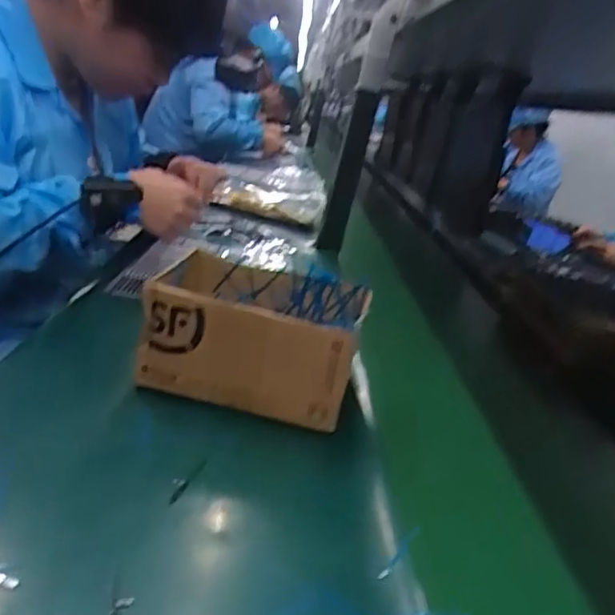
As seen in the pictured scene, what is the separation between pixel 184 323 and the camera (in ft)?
1.77

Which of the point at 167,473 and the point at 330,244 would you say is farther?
the point at 330,244

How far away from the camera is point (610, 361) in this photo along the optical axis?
944mm

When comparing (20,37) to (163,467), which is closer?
(163,467)

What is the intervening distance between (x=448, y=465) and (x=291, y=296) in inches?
18.96

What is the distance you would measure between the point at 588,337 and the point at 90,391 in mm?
761

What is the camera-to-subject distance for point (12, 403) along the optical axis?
1.803 ft

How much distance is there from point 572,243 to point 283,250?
1.13 m

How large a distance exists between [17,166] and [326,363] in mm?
476

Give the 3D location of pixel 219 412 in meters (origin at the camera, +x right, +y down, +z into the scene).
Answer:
(-0.082, 0.097, 0.554)

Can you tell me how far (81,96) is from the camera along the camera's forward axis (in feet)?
2.85

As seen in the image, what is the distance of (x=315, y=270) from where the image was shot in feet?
2.19

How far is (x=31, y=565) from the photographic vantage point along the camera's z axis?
0.43 meters

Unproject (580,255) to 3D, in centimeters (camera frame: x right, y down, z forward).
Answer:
(82.7, -15.7, 181.8)

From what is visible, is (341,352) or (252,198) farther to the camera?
(252,198)

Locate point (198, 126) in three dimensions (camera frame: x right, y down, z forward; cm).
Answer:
(-49.1, -81.7, 271.1)

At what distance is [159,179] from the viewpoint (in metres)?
0.82

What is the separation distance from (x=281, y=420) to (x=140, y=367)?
141 millimetres

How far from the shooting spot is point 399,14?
1069mm

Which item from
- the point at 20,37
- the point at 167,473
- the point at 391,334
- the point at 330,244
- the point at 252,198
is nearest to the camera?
the point at 167,473

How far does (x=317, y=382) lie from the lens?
0.53 metres

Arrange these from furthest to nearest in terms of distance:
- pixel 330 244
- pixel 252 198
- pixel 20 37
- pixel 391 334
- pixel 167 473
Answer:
1. pixel 252 198
2. pixel 330 244
3. pixel 391 334
4. pixel 20 37
5. pixel 167 473

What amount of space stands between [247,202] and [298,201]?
124 mm
